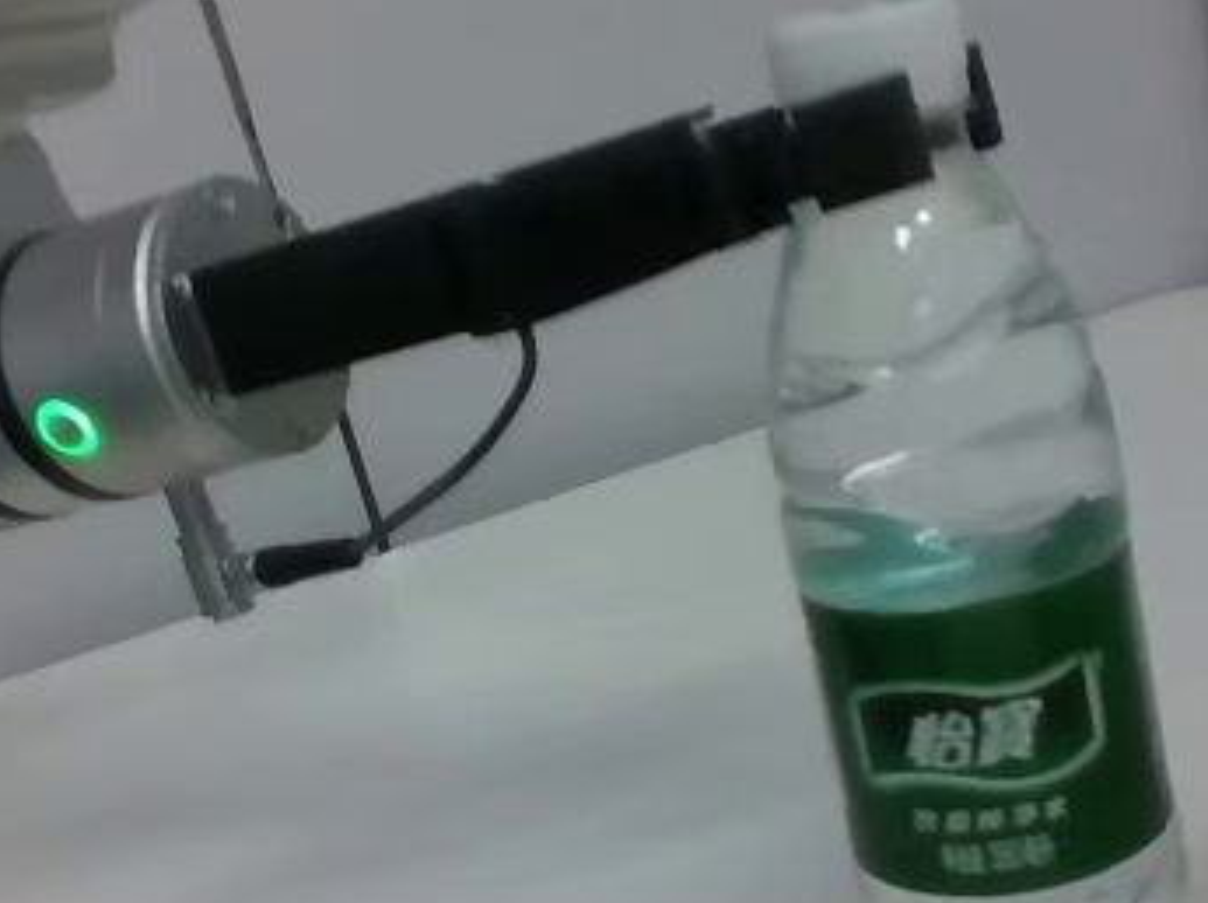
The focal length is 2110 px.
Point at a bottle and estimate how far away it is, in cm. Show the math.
Position in the image: (947, 456)
Opposite edges: (791, 569), (1126, 514)
Size in pixels = sqrt((1126 - 791)**2 + (569 - 514)**2) = 339 px
Physical size ~ 6.0 cm
Distance from the camera = focal length * physical size / size in pixels = 2110 * 6.0 / 339 = 37.3 cm
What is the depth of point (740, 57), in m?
0.80
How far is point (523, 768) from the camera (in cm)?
60.4
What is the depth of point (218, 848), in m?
0.60
